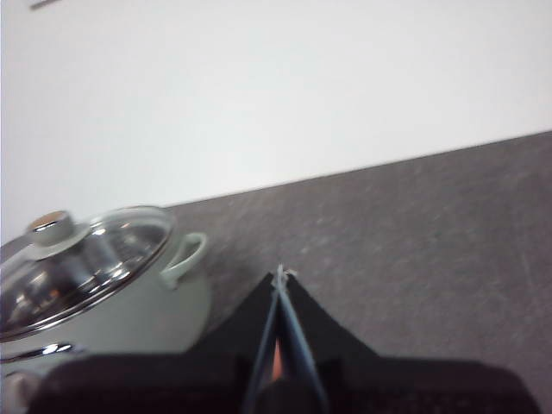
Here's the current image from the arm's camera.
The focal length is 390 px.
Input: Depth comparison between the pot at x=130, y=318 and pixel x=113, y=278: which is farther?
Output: Pixel x=113, y=278
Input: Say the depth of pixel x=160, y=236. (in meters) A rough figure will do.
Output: 0.49 m
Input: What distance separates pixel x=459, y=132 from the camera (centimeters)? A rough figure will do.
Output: 71 cm
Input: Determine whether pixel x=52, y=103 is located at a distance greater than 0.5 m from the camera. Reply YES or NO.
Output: YES
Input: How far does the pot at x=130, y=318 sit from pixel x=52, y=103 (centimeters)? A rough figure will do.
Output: 65 cm
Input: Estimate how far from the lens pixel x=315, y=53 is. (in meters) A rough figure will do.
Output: 0.69 m
